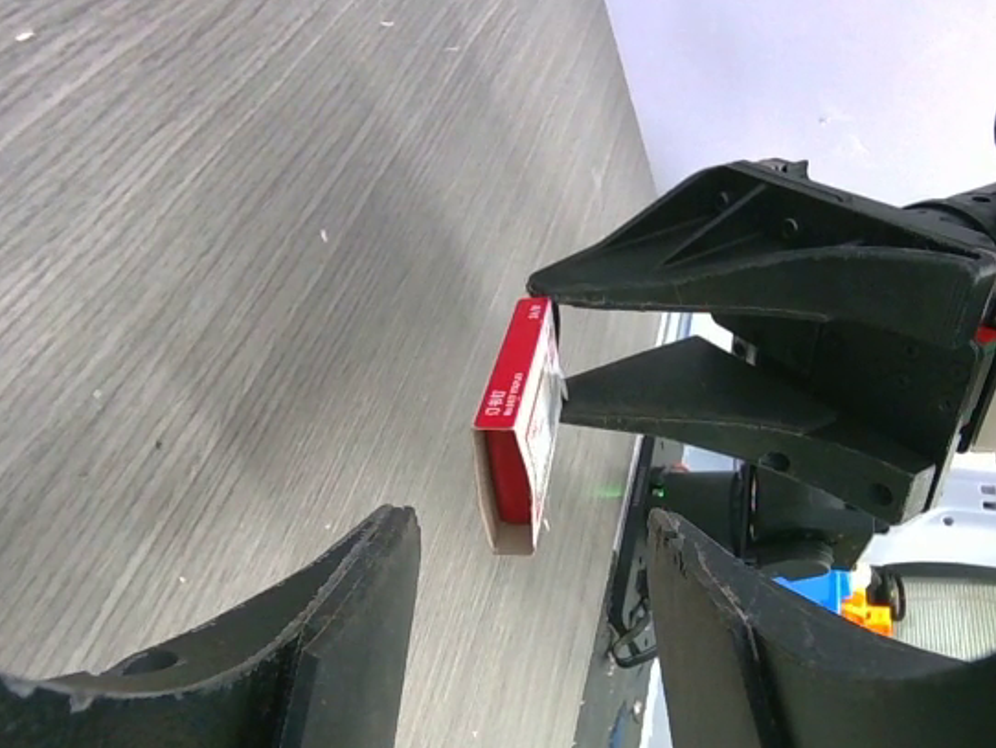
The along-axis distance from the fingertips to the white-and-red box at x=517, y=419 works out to 2.2 centimetres.
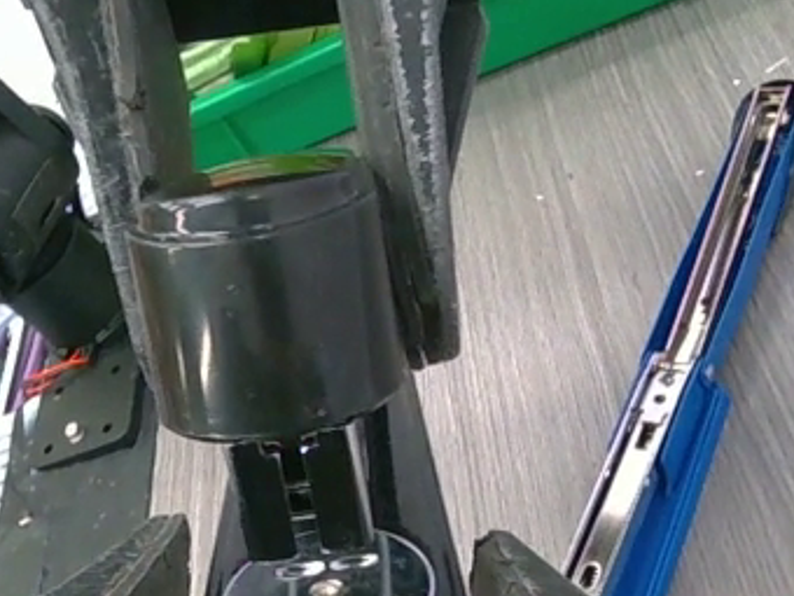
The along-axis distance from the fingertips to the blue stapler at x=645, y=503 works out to 9.9 centimetres.
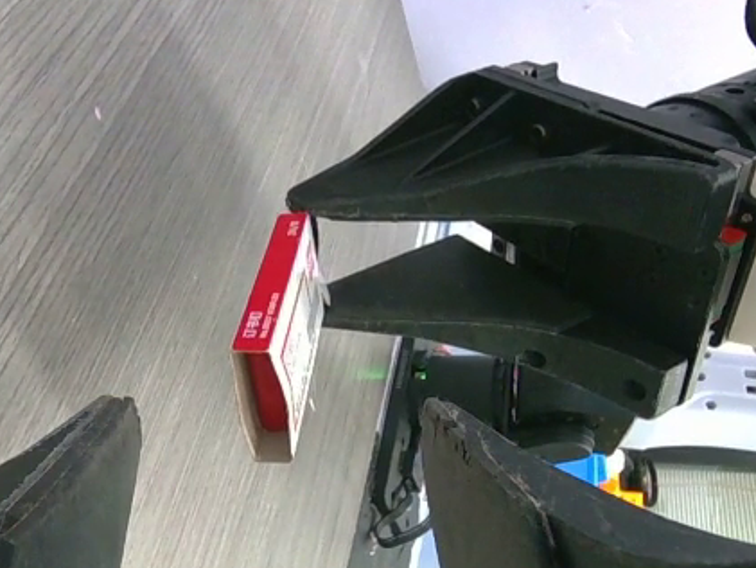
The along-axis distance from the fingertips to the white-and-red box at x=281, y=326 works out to 2.9 centimetres.
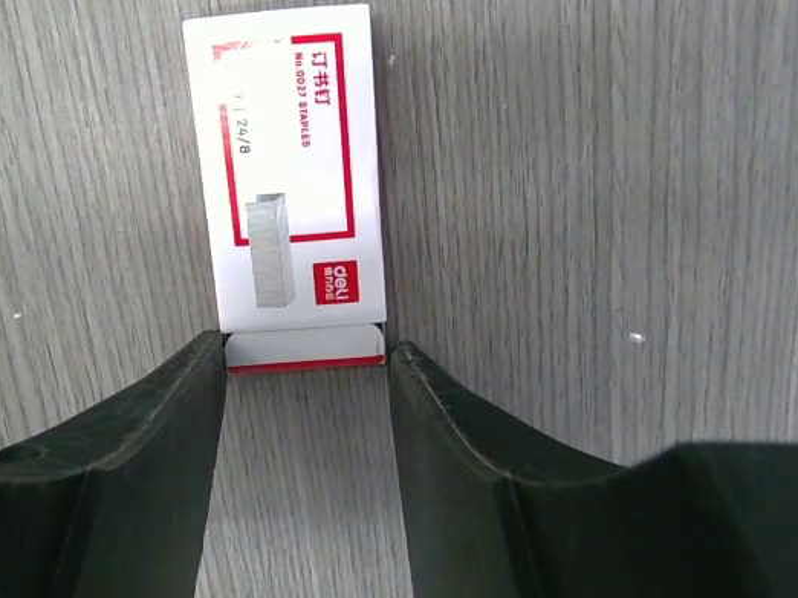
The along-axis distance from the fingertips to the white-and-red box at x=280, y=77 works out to 2.8 centimetres.
